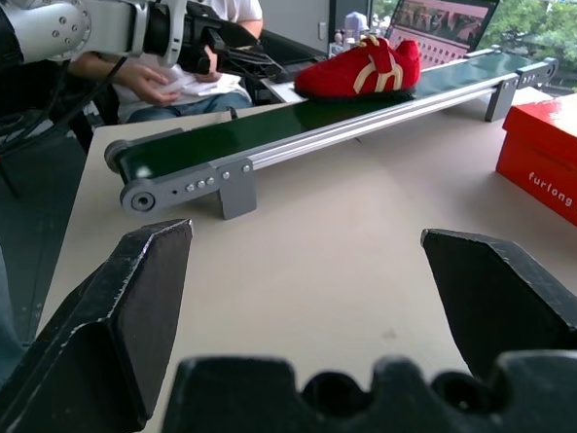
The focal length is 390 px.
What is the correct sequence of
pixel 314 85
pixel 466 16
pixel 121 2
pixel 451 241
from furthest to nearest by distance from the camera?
pixel 466 16, pixel 314 85, pixel 121 2, pixel 451 241

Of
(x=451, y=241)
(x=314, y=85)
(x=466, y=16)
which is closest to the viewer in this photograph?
(x=451, y=241)

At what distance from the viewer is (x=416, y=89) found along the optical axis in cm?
53.4

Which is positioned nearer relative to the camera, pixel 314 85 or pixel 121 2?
pixel 121 2

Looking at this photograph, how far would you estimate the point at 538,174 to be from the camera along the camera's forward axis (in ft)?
1.395

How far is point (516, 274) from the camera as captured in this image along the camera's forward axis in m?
0.069

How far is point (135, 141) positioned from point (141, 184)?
0.093 meters

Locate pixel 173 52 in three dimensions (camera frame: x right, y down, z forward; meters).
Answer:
(-0.120, -0.171, 0.396)

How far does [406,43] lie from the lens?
0.528 metres

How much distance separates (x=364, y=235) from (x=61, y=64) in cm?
34.3

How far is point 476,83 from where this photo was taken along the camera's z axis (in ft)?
1.806

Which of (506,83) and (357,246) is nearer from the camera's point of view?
(357,246)

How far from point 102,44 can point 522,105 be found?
0.453 meters

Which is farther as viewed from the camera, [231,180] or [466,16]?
[466,16]

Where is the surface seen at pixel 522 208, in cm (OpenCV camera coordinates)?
(25.6, -0.8, 42.2)

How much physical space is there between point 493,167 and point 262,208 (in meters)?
0.302

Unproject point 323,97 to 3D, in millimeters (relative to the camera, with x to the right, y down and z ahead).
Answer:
(45, -153, 497)

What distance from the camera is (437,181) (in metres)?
0.477

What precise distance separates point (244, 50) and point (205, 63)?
0.064 metres

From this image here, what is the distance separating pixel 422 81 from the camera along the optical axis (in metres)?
0.560

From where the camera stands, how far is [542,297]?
64 mm

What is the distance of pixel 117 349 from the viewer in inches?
2.35

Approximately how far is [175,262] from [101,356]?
33 mm
